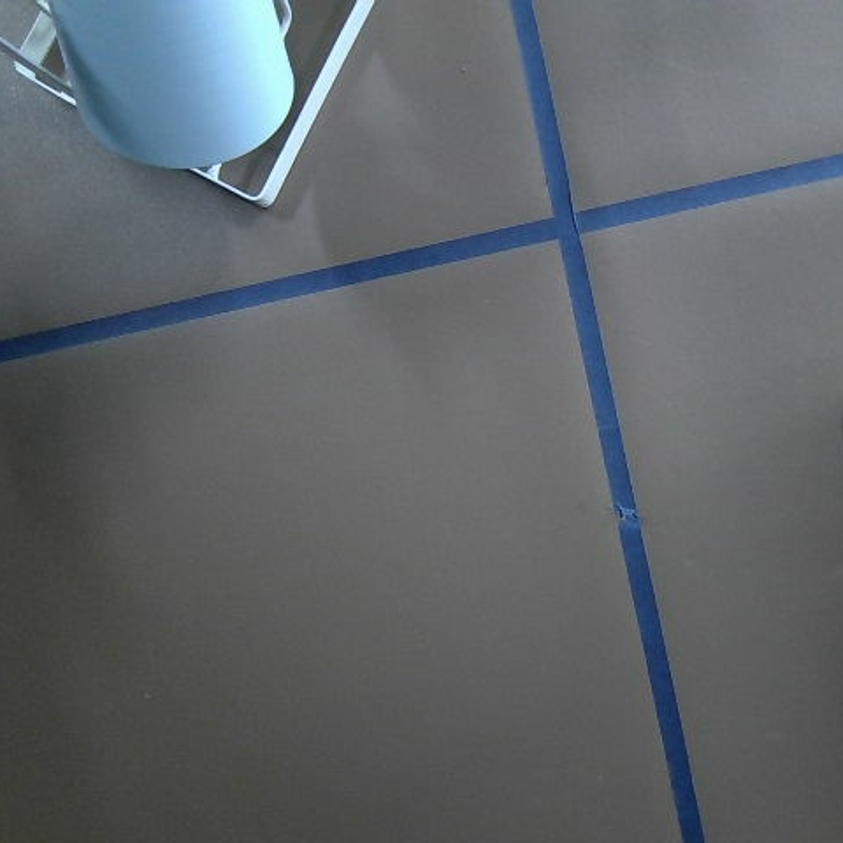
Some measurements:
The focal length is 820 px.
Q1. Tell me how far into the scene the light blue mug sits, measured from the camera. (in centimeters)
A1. 25.5

